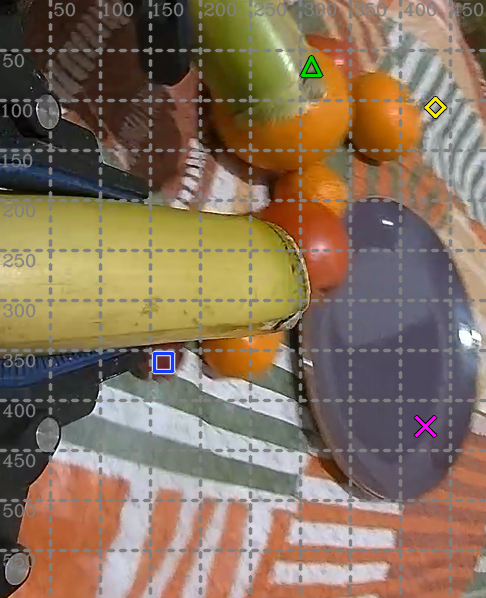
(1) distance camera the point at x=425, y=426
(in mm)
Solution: Approximately 278 millimeters.
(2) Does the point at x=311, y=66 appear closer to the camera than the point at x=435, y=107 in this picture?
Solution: Yes
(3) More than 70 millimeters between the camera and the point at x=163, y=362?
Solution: Yes
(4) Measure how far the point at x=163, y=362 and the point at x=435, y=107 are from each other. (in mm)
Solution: About 383 millimeters apart.
